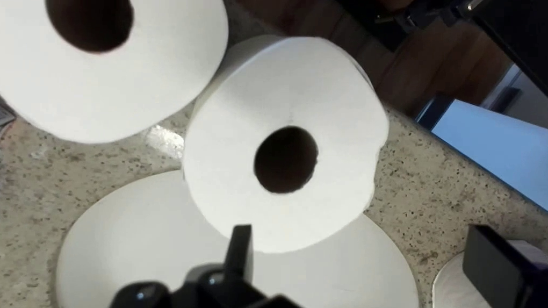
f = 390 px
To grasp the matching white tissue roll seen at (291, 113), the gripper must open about 118 millimeters.
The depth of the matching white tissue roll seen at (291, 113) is 230 millimeters.
